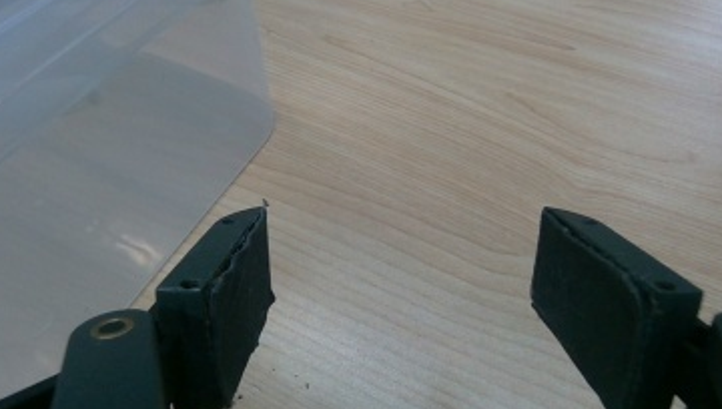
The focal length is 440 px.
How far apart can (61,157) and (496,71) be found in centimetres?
21.9

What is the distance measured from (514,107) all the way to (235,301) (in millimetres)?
204

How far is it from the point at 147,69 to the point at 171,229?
0.070 m

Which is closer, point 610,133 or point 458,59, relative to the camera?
point 610,133

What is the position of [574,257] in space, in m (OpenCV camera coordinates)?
(0.041, 0.010, 0.084)

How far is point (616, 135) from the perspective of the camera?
22.6 cm

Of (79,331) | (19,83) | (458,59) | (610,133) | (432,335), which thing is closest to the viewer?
(79,331)

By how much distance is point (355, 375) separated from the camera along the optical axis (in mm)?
161

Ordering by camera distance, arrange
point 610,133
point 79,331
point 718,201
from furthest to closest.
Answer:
point 610,133
point 718,201
point 79,331

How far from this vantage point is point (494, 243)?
19.1 centimetres

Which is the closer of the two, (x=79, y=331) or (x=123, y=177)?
(x=79, y=331)

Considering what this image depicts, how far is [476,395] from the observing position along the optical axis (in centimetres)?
15.7

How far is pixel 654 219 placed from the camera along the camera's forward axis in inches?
7.77

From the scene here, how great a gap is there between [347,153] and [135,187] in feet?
0.329

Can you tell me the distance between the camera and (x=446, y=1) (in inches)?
11.53

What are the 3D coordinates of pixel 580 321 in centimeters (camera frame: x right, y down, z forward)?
(4.2, 2.2, 8.2)

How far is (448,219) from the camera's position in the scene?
0.650 ft

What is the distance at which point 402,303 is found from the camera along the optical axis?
17.7 centimetres

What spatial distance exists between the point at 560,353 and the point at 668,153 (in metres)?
0.127

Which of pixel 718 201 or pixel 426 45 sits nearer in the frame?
pixel 718 201

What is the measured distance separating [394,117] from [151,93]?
12.5 cm

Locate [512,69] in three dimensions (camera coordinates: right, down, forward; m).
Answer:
(0.089, -0.079, 0.254)

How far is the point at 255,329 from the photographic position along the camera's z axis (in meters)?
0.088
